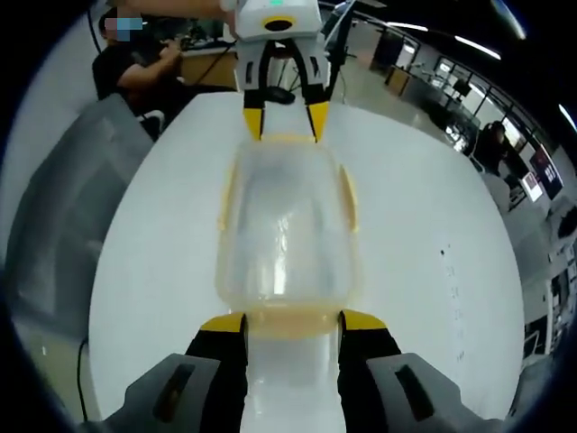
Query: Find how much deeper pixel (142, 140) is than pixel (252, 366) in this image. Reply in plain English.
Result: The camera's distance to pixel (142, 140) is greater than its distance to pixel (252, 366) by 13.9 centimeters.
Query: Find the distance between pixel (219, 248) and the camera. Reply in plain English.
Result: Pixel (219, 248) appears at a camera distance of 22.7 centimeters.
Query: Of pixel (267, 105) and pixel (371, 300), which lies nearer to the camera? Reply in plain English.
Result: Between pixel (267, 105) and pixel (371, 300), the one more in the foreground is pixel (371, 300).
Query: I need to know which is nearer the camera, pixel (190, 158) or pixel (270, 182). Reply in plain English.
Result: Between pixel (190, 158) and pixel (270, 182), the one that comes first in depth is pixel (270, 182).
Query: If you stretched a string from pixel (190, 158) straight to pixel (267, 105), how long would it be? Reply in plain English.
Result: A straight line from pixel (190, 158) to pixel (267, 105) would be 26.3 centimeters long.
